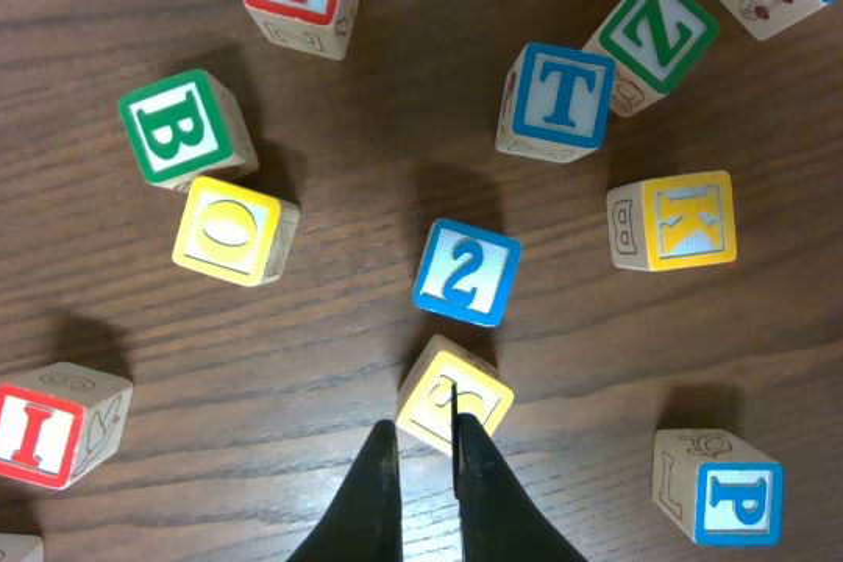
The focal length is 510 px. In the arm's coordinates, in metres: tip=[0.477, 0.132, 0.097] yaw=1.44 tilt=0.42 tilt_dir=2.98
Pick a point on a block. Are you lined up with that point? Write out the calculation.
Block: at (61, 405)
Spot straight below the gripper: (412, 380)
Offset right in the picture ≈ -0.116 m
Offset up in the picture ≈ -0.008 m
Picture right, in the arm's axes = (cos(yaw), sin(yaw)) = (cos(1.44), sin(1.44)) = (0.130, 0.991)
Picture up, in the arm's axes = (-sin(yaw), cos(yaw)) = (-0.991, 0.130)
Move = offset right × picture right + offset up × picture up = -0.116 × (0.130, 0.991) + (-0.008) × (-0.991, 0.130) = (-0.007, -0.116) m
Target = tip + move = (0.477, 0.132) + (-0.007, -0.116) = (0.470, 0.016) m
Distance to move = √((-0.007)² + (-0.116)²) = 0.116 m
Lined up (within 0.02 m)? 0.116 ≥ 0.02, so no
